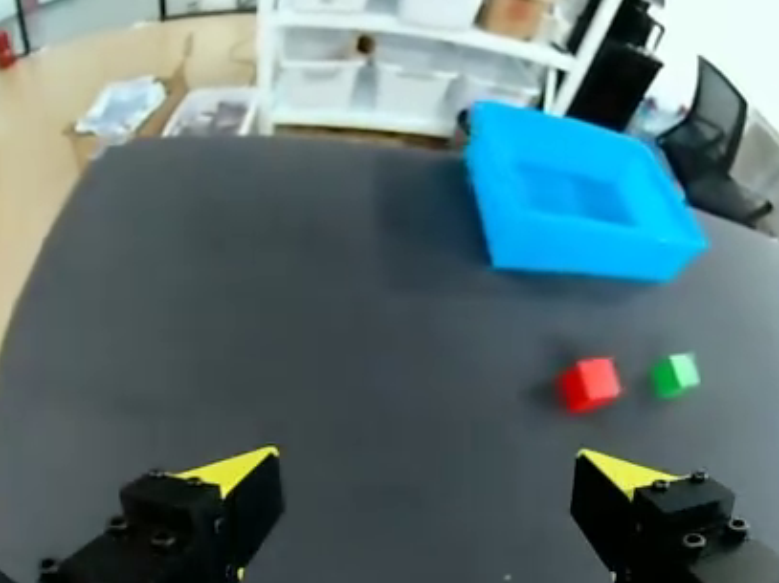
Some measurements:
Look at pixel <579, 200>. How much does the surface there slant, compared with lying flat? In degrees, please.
2
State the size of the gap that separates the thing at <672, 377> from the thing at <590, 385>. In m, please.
0.067
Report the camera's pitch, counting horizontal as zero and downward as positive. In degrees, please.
54
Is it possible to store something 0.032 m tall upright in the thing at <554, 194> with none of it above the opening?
Yes.
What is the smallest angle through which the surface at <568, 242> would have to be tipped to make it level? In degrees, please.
86
